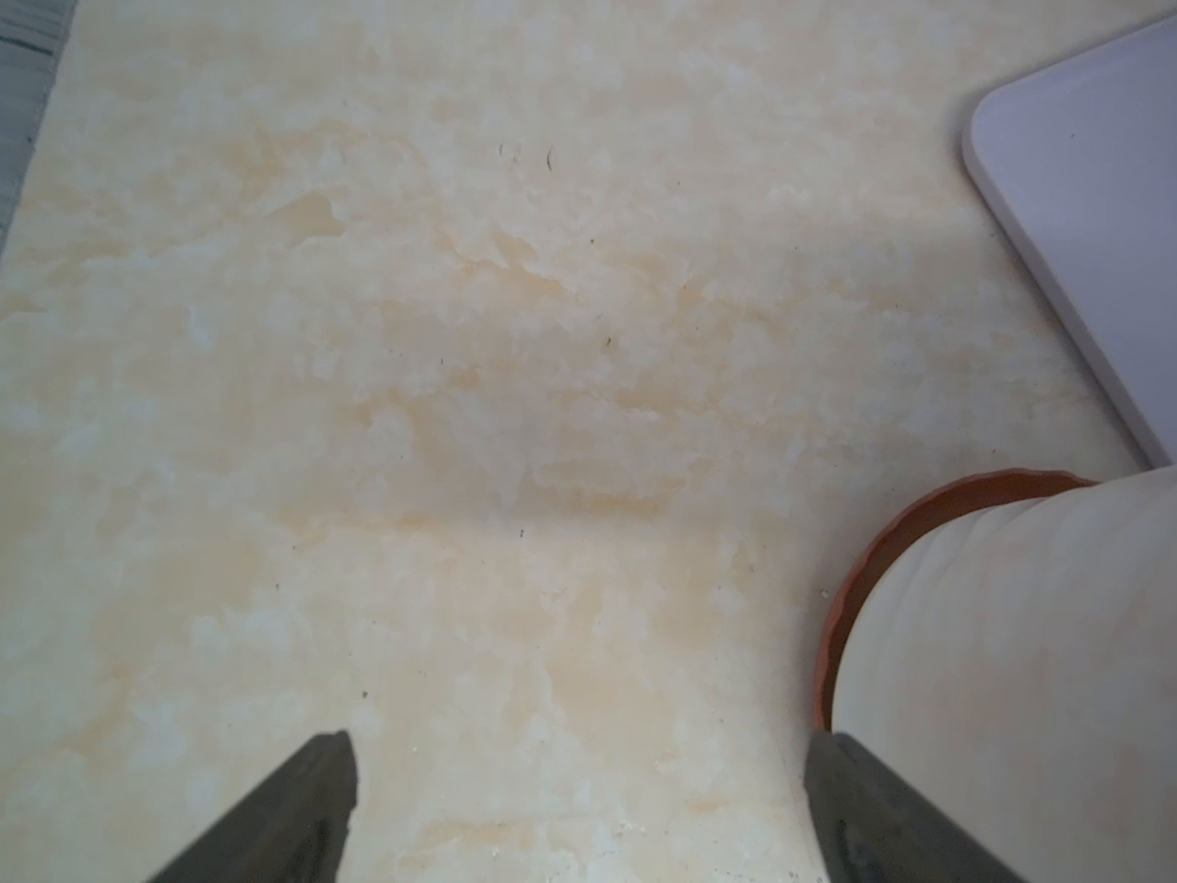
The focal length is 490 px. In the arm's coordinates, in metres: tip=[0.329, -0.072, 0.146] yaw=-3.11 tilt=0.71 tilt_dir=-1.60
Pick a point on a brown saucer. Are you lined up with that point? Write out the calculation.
Brown saucer: pixel (1006, 486)
Where the gripper would land if lowered vertically: (546, 656)
Offset right in the picture ≈ 0.209 m
Offset up in the picture ≈ 0.069 m
Picture right, in the arm's axes = (cos(yaw), sin(yaw)) = (cos(-3.11), sin(-3.11)) = (-1.000, -0.032)
Picture up, in the arm's axes = (-sin(yaw), cos(yaw)) = (0.032, -1.000)
Move = offset right × picture right + offset up × picture up = 0.209 × (-1.000, -0.032) + 0.069 × (0.032, -1.000) = (-0.207, -0.076) m
New position = tip + move = (0.329, -0.072) + (-0.207, -0.076) = (0.122, -0.148) m
Distance to move = √((-0.207)² + (-0.076)²) = 0.221 m
Lined up (within 0.02 m)? 0.221 ≥ 0.02, so no
